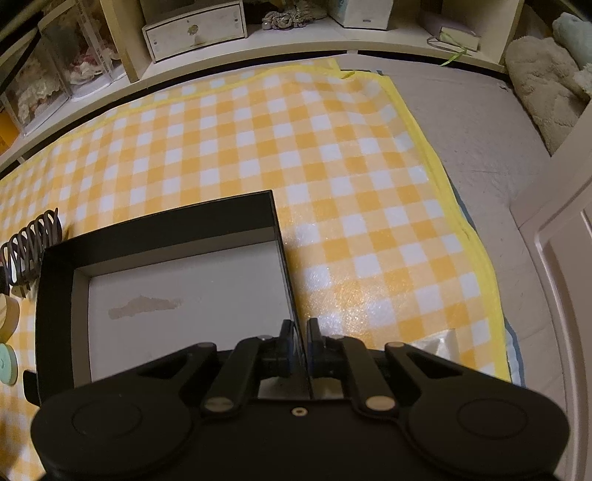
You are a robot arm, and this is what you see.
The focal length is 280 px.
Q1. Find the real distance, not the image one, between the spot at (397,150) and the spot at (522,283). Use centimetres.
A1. Roughly 19.8 cm in a straight line.

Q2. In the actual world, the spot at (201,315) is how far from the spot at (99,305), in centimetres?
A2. Estimated: 10.6 cm.

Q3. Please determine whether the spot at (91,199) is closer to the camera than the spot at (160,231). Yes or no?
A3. no

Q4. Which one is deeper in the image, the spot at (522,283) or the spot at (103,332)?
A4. That would be the spot at (522,283).

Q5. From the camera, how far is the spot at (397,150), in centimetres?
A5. Close to 24.6 cm.

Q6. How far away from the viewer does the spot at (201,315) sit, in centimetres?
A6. Approximately 20.0 cm.

